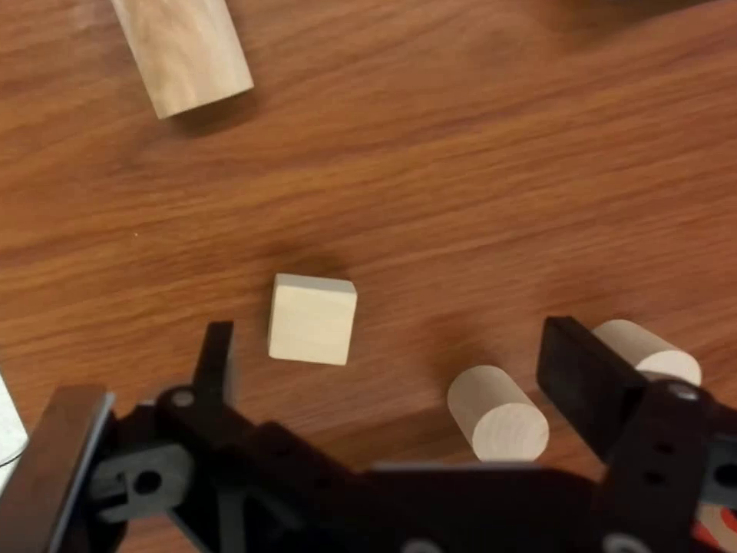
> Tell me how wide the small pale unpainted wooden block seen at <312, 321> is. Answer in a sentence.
The real-world width of the small pale unpainted wooden block seen at <312, 321> is close to 30 millimetres.
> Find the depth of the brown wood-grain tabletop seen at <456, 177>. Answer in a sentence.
The camera is separated from the brown wood-grain tabletop seen at <456, 177> by 209 millimetres.
